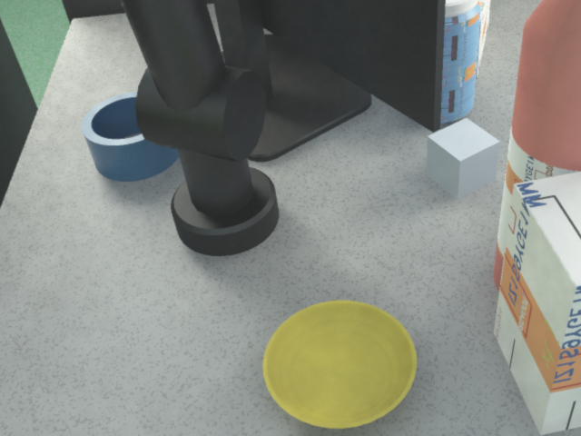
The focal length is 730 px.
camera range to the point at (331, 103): 0.816 m
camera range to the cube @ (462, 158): 0.663 m
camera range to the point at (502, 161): 0.727 m
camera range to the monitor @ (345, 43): 0.659 m
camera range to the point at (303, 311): 0.583 m
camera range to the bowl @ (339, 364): 0.566 m
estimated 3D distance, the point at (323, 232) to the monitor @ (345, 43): 0.175 m
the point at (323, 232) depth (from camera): 0.681 m
